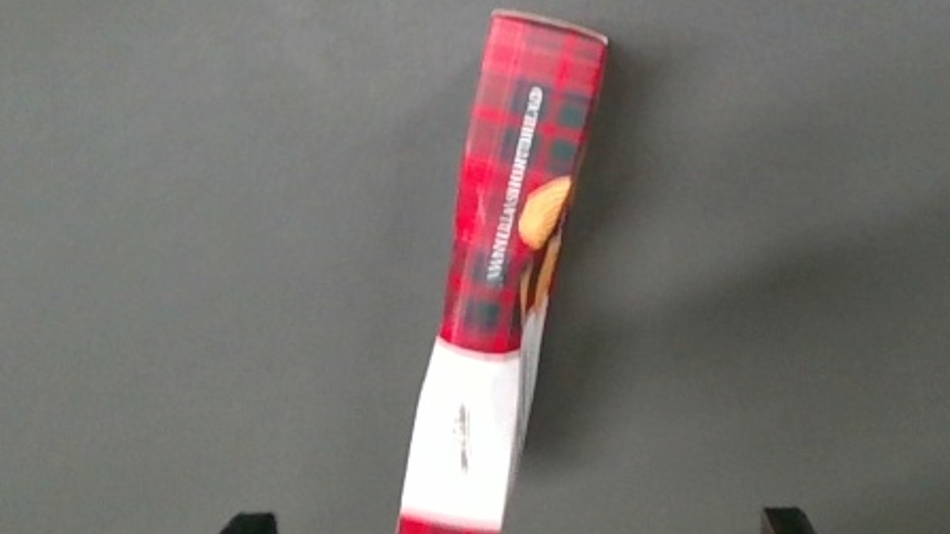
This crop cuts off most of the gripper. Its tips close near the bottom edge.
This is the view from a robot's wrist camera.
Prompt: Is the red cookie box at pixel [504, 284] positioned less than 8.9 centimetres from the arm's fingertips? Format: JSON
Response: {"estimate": false}

